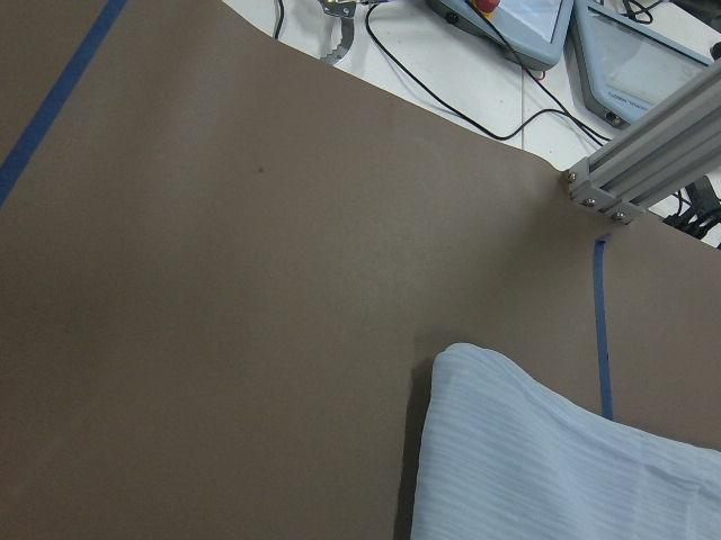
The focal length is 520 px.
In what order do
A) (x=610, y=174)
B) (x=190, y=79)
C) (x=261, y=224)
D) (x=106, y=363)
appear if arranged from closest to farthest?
(x=106, y=363) < (x=261, y=224) < (x=190, y=79) < (x=610, y=174)

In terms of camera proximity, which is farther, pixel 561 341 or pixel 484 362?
pixel 561 341

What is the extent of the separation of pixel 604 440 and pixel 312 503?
21.1cm

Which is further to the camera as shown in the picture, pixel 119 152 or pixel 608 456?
pixel 608 456

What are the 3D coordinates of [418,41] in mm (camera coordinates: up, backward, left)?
(278, -627, -69)

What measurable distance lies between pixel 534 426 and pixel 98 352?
0.252m

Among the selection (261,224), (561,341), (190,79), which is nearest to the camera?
(261,224)

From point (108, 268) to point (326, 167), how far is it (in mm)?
153

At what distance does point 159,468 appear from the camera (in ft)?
0.797

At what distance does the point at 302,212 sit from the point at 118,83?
13.4 cm

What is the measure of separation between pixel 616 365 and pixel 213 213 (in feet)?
1.005

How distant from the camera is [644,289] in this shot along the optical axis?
43.8 centimetres

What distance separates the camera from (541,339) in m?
0.370

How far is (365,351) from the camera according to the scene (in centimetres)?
31.1

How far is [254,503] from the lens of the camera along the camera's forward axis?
253mm

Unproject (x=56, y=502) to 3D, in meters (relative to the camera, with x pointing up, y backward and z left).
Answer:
(-0.098, -0.222, 0.130)

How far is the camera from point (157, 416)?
0.825ft

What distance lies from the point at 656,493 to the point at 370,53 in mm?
495

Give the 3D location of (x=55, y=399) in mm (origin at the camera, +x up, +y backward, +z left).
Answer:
(-58, -237, 139)

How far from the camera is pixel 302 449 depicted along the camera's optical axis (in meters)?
0.273

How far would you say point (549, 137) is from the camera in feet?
2.145

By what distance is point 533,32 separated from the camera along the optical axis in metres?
0.684

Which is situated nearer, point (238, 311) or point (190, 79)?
point (238, 311)
